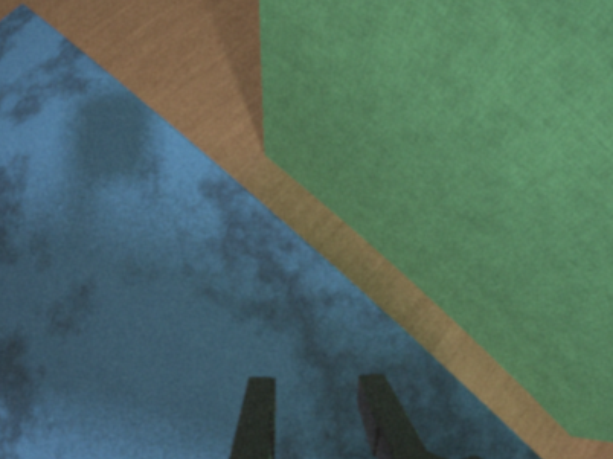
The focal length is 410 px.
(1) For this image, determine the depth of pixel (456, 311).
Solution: Approximately 93.7cm.
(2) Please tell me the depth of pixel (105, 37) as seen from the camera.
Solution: Approximately 123.5cm.
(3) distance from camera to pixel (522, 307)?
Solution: It's roughly 70.2cm from the lens.
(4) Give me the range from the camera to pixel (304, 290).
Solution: Roughly 21.3cm.
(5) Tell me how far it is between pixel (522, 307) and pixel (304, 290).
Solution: approx 65.3cm
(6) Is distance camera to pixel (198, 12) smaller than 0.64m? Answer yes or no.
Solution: no
